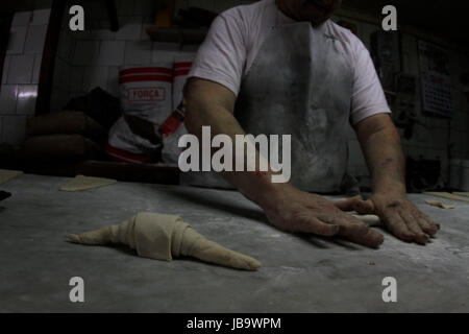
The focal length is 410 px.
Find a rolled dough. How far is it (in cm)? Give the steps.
Position in the image: (165, 241)
Edges: (69, 235), (258, 262)
Apparent span = √((258 − 69)² + (262 − 235)²) = 191 px
Real span ≈ 19.0 cm
Distance from the camera = focal length × real span ÷ apparent span = 410 × 19.0 ÷ 191 = 40.8 cm
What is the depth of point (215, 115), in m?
0.606
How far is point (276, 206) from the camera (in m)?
0.511
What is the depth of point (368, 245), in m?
0.468
